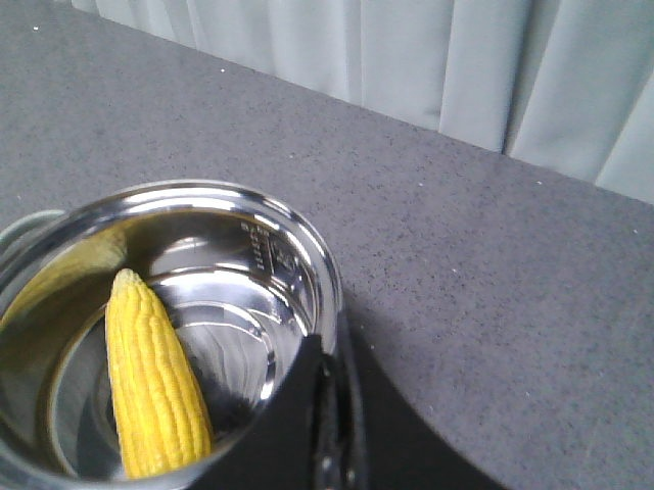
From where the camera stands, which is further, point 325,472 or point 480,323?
point 480,323

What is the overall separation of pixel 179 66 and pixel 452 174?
46.3cm

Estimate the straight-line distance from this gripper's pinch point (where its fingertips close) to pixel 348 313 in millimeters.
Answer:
349

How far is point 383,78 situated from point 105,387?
0.475 metres

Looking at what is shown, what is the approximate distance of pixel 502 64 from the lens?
21.21 inches

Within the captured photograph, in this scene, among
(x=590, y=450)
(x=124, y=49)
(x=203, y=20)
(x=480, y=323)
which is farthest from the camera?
(x=124, y=49)

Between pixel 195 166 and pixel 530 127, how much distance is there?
0.395 metres

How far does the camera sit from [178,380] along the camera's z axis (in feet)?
1.077

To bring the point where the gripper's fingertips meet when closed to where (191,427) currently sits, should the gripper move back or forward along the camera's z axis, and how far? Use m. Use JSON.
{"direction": "forward", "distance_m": 0.188}

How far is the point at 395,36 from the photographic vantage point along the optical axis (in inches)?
23.25

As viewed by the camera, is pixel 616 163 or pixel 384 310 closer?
pixel 384 310

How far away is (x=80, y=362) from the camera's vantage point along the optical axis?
14.68 inches

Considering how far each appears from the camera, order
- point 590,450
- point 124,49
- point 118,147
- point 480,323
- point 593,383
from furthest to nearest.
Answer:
point 124,49 → point 118,147 → point 480,323 → point 593,383 → point 590,450

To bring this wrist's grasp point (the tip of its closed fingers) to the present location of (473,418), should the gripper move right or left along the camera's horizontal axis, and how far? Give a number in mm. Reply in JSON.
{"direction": "right", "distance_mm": 113}

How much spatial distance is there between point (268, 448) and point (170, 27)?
2.885 ft

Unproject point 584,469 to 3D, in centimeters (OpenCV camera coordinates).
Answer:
(18.7, 16.9, 36.4)

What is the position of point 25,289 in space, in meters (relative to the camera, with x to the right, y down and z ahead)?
(-0.201, 0.038, 0.341)

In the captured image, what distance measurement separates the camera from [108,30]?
0.884 m

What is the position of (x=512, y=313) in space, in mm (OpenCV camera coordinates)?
(170, 73, 457)

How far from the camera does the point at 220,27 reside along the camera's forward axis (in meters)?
0.761

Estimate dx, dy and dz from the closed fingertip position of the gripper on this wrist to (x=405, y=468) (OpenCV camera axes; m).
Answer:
(0.007, -0.002, -0.052)

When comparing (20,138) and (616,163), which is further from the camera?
(20,138)

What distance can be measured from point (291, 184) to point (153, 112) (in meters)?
0.251

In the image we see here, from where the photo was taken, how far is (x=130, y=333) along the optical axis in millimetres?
349

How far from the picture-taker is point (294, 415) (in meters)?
0.079

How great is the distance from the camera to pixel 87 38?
34.02 inches

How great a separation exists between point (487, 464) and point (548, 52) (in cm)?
38.8
